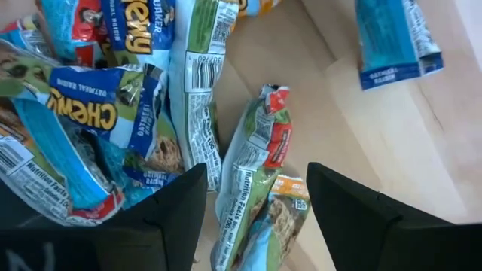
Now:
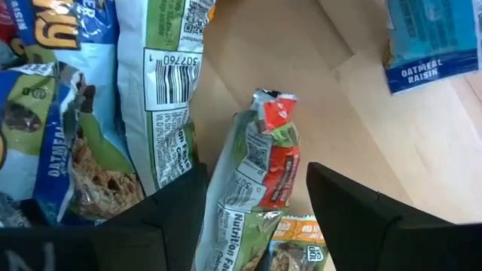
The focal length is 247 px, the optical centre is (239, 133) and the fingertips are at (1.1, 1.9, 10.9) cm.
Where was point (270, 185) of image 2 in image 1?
[272, 150]
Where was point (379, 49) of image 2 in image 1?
[355, 57]
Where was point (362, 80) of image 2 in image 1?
[342, 79]
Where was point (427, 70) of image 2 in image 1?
[387, 74]
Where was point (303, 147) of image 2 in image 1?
[296, 126]
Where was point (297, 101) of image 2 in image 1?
[290, 91]
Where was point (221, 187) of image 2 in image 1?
[236, 153]
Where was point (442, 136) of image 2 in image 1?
[398, 123]
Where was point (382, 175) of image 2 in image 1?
[353, 151]
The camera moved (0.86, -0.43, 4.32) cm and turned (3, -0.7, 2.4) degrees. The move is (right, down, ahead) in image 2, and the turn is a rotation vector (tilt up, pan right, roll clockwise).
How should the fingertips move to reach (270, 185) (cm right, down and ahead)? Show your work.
Match in image 1: (272, 150)
Lens distortion: small
Without the rotation = (272, 150) rotated by (-3, 0.7, -2.4) degrees = (276, 162)
Shift in y = 162 - 185 = -23 px
Pixels from centre = 162 - 133 = 29 px
Depth = (focal length · move down - pixels from centre · move ahead) / shift = (247 · (-0.43) - 29 · 4.32) / (-23) = (-106.21 - 125.28) / (-23) = -231.49 / (-23) = 10.1 cm
Right of the camera = (x - centre x) · depth / focal length = (270 - 239) · 10.1 / 247 = 1.3 cm
Down from the camera = (y - centre y) · depth / focal length = (185 - 133) · 10.1 / 247 = 2.1 cm
Offset = (right, down, depth) - fingertips = (1.3, 2.1, 10.1) - (1.1, 1.9, 10.9) = (0.2, 0.2, -0.8) cm
If I closed now, would that point be between the fingertips? yes
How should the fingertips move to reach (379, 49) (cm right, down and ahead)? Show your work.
Match in image 1: (355, 57)
Lens distortion: small
Without the rotation = (355, 57) rotated by (-3, 0.7, -2.4) degrees = (354, 66)
Shift in x = 354 - 379 = -25 px
Pixels from centre = 354 - 239 = 115 px
Depth = (focal length · move right - pixels from centre · move ahead) / shift = (247 · 0.86 - 115 · 4.32) / (-25) = (212.42 - 496.8) / (-25) = -284.38 / (-25) = 11.4 cm
Right of the camera ≈ 6.6 cm
Down from the camera ≈ -4.0 cm
Offset = (right, down, depth) - fingertips = (6.6, -4.0, 11.4) - (1.1, 1.9, 10.9) = (5.5, -5.9, 0.5) cm
If I closed now, would that point be between the fingertips? no
